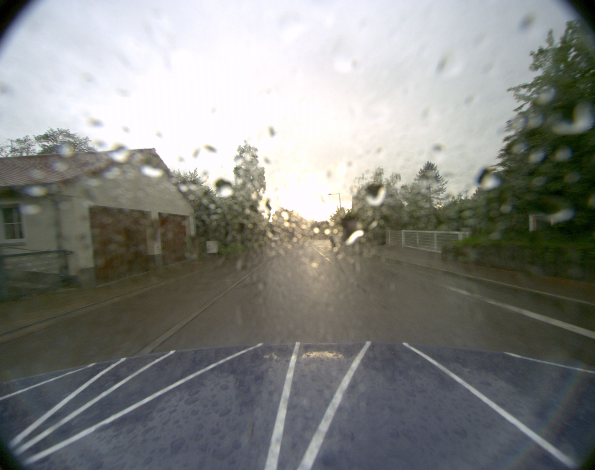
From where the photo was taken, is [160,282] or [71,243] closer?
[71,243]

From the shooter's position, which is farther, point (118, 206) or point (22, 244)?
point (118, 206)

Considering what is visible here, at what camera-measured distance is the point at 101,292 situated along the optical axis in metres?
6.82

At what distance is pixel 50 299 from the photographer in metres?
5.51

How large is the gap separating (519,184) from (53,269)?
14627mm

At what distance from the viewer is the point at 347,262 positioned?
1213 cm

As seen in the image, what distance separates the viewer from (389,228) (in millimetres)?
20091

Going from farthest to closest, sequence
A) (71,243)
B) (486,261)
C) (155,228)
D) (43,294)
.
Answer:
(155,228) > (486,261) > (71,243) > (43,294)

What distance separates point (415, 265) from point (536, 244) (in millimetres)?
4119

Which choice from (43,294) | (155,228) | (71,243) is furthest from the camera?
(155,228)

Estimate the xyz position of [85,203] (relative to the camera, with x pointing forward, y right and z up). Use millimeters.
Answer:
(6647, -6781, 1086)

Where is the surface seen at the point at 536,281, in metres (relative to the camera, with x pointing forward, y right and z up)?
(6.16, 7.01, -1.29)

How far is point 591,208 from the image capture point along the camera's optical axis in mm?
5417

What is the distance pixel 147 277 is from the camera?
29.7 feet

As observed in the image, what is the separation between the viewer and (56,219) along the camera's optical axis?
6051mm

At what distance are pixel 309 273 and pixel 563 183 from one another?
8342 mm

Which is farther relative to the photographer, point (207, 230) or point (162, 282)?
point (207, 230)

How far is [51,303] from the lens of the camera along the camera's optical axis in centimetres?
532

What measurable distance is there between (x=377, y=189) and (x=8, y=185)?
3290 centimetres

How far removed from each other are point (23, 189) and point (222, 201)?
13.3 metres

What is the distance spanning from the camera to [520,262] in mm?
6626

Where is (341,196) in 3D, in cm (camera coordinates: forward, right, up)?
(3367, 680, 658)

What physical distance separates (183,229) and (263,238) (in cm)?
1545
